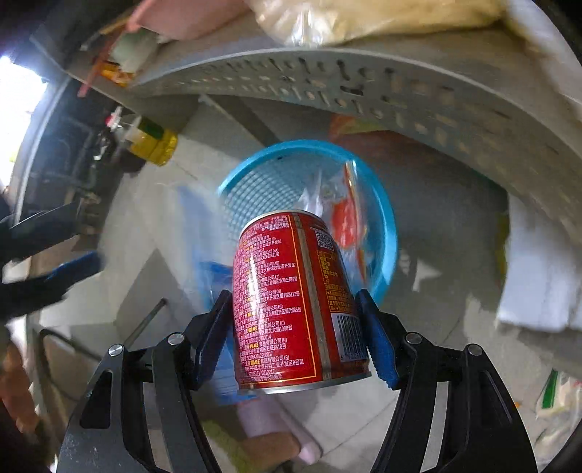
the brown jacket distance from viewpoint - not found
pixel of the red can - <291, 302>
